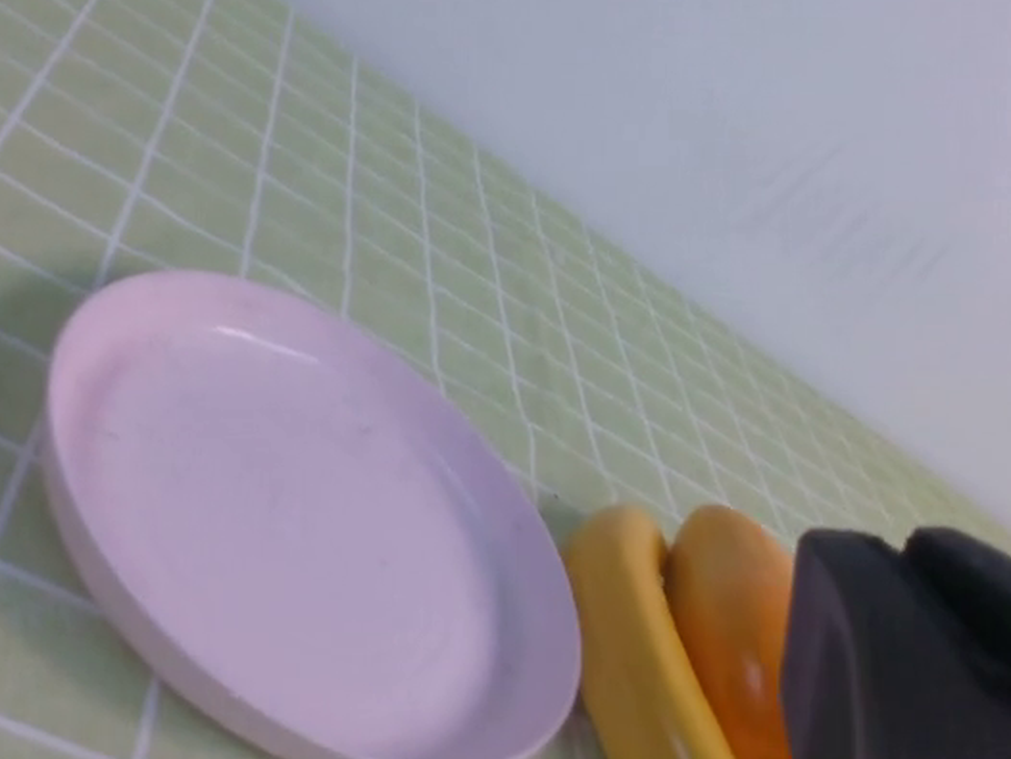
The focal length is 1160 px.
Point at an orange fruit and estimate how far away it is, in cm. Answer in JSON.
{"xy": [727, 633], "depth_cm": 37.4}
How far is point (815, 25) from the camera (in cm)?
72.6
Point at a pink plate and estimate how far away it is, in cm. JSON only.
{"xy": [291, 517], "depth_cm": 35.4}
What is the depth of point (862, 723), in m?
0.078
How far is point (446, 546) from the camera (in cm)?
39.5
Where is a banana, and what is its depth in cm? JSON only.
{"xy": [637, 665], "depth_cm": 35.6}
